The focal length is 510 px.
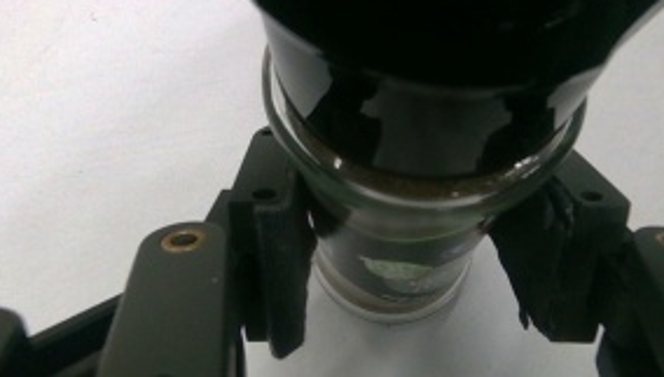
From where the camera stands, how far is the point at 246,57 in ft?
0.553

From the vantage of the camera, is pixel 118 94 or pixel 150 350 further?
pixel 118 94

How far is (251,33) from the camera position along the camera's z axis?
0.566 ft

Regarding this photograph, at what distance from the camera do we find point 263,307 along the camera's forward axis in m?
0.078

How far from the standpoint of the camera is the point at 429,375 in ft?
0.399

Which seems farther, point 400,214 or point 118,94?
point 118,94

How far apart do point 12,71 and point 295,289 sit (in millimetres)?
144

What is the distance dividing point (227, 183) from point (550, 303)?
0.326 feet

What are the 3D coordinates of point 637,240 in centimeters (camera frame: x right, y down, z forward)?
(4.1, 0.7, 6.5)

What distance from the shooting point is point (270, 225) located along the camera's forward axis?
0.237 feet

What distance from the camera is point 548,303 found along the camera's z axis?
0.074 meters

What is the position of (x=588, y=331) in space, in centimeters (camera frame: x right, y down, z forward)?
(4.0, 2.2, 7.6)

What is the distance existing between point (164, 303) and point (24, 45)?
0.156 m

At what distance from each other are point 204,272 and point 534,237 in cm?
5.1

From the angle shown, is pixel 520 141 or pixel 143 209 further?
pixel 143 209

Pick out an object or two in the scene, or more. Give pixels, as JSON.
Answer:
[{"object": "small glass jar", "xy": [417, 141]}]

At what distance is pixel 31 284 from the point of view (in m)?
0.139

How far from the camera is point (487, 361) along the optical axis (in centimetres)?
12.2
